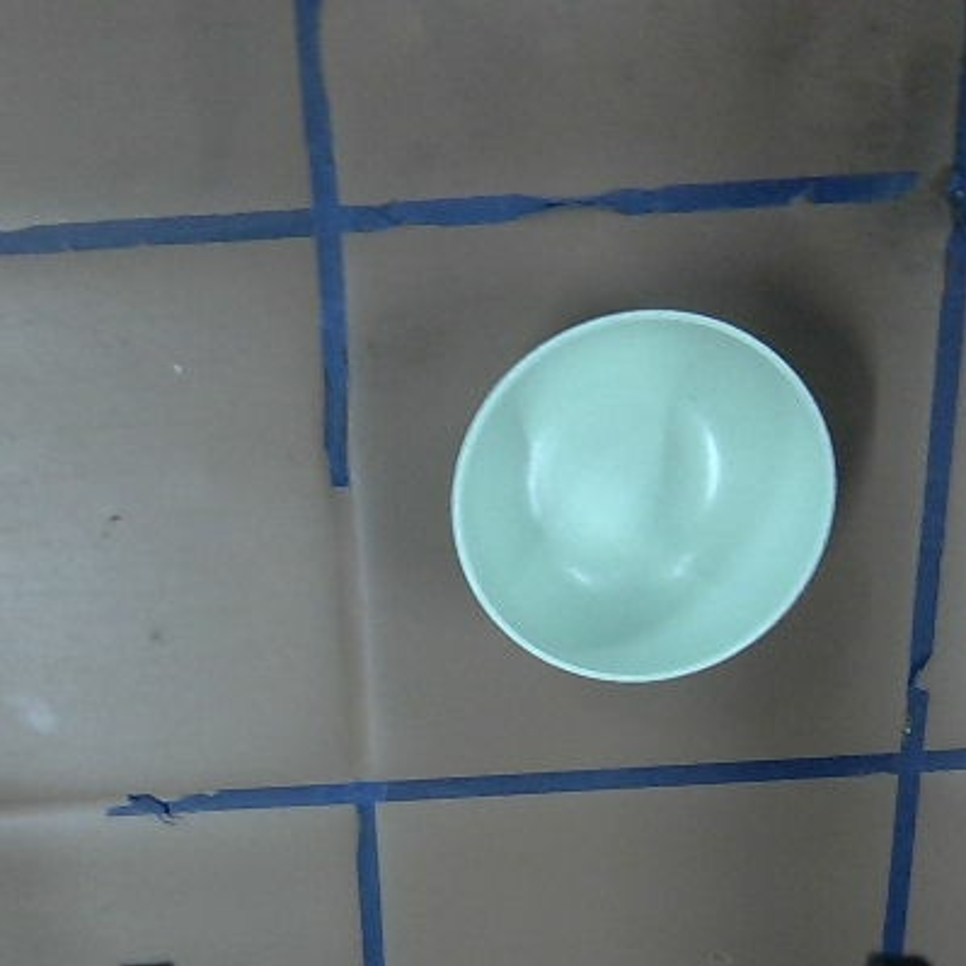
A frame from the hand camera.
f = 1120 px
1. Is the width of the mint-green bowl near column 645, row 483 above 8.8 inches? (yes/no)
no
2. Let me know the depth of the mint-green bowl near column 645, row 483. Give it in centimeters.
Its depth is about 44.8 centimeters.
